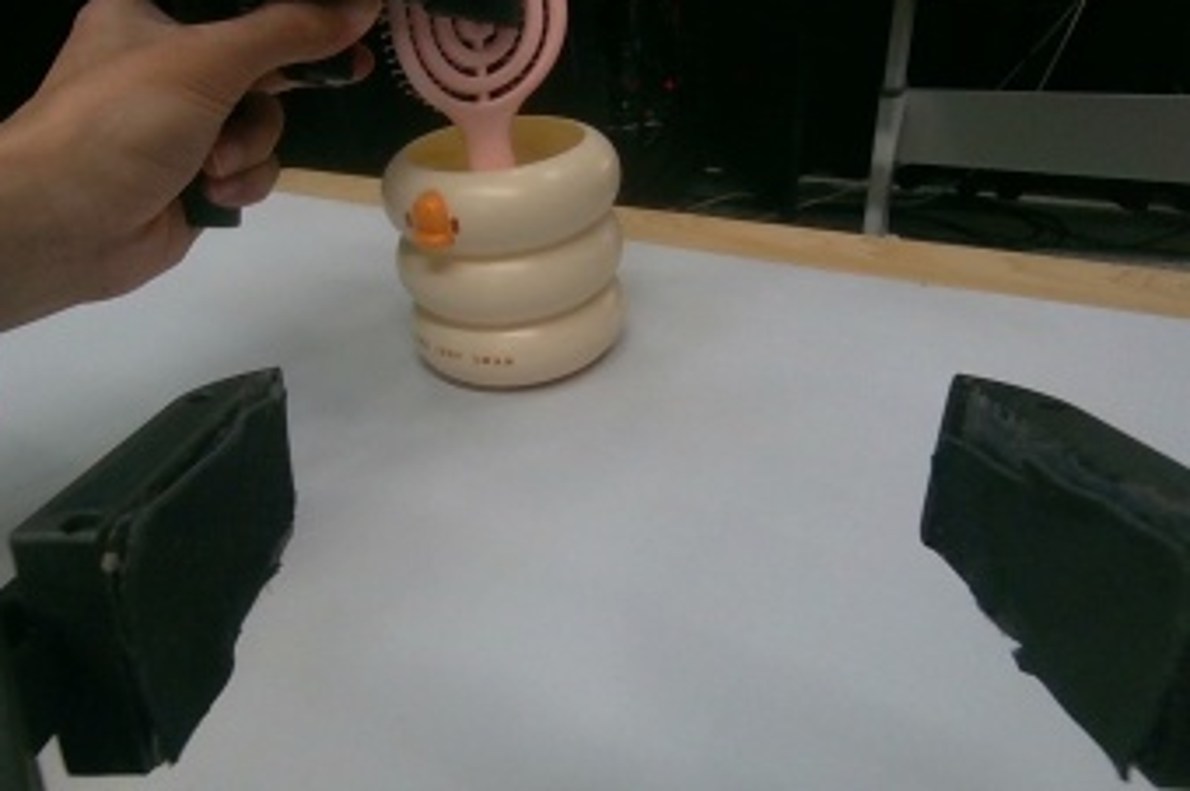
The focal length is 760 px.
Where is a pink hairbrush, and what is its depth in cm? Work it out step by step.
Position in the image: (477, 64)
Edge pixels: (400, 61), (554, 61)
Size in pixels = 554 − 400 = 154 px
Actual size ≈ 5.9 cm
Distance from the camera = focal length × actual size ÷ size in pixels = 760 × 5.9 ÷ 154 = 29.1 cm
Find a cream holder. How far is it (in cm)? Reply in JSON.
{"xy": [512, 239], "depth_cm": 29.8}
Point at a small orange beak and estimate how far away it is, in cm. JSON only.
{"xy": [432, 222], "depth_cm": 29.4}
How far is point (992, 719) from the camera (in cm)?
19.1
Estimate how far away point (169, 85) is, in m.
0.23
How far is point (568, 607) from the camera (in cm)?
23.6
